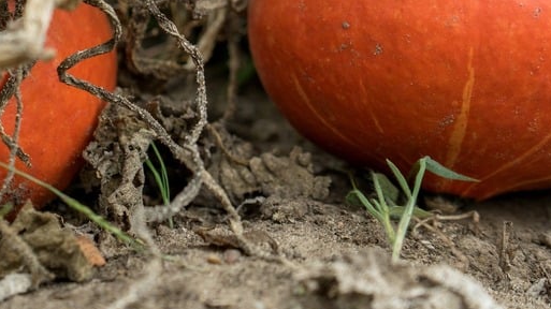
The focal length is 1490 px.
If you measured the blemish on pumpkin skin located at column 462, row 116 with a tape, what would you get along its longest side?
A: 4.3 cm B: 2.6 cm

A: 4.3 cm

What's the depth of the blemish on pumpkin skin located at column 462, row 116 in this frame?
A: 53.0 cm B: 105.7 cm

A: 53.0 cm

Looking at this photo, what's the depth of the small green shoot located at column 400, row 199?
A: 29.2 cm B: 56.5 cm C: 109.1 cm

B: 56.5 cm

